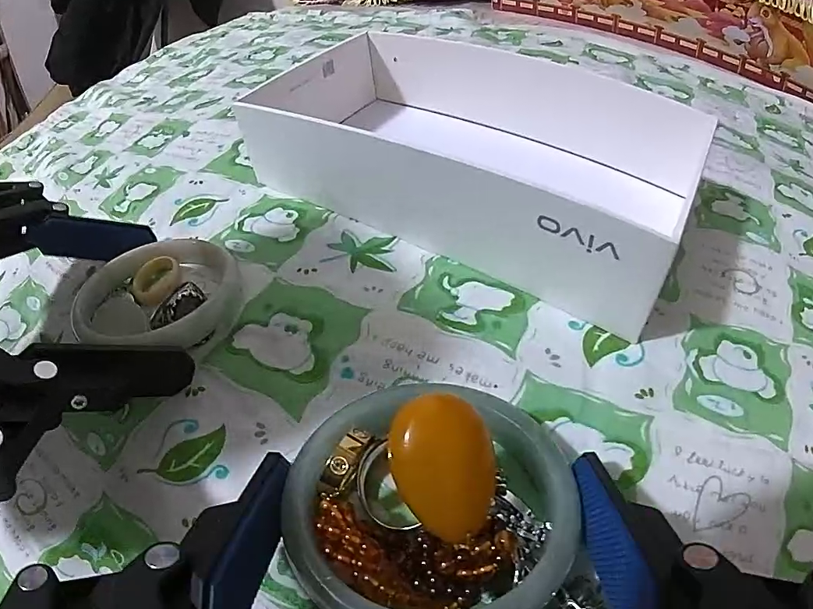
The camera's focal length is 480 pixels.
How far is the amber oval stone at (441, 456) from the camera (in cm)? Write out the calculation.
Actual size ≈ 3.2 cm
Edges: (418, 395), (472, 536)
Apparent size = √((472 − 418)² + (536 − 395)²) = 151 px
Depth = focal length × actual size ÷ apparent size = 480 × 3.2 ÷ 151 = 10.2 cm
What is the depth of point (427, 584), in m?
0.091
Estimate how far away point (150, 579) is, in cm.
6.3
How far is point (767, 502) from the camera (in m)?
0.107
